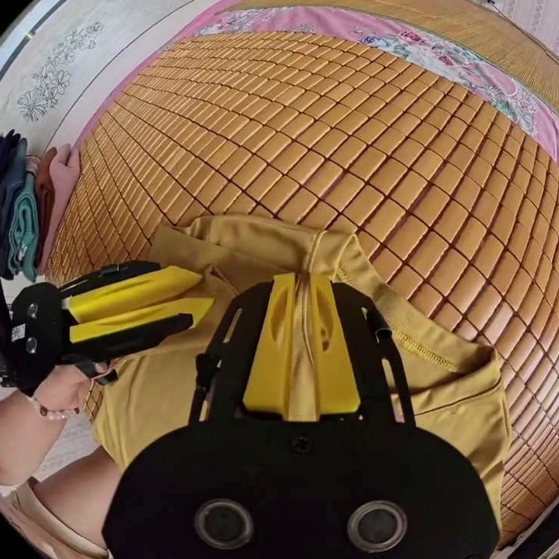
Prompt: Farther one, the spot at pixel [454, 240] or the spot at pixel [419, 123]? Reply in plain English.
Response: Farther: the spot at pixel [419, 123]

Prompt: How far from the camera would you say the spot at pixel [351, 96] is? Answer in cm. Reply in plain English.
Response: Depth: 18.6 centimetres.

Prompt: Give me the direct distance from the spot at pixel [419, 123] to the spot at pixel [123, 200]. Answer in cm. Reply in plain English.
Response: 41.2 centimetres or so.

